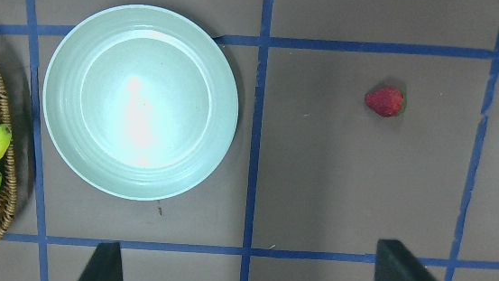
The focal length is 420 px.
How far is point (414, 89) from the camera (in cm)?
44.0
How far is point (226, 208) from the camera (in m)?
0.478
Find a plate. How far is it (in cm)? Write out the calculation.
Pixel: (141, 97)
Edges: (45, 78), (235, 126)
Size in pixels = sqrt((235 - 45)^2 + (126 - 78)^2) = 196 px
Actual size: about 19.6 cm
Depth = focal length * actual size / size in pixels = 420 * 19.6 / 196 = 42.0 cm
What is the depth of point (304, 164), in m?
0.463
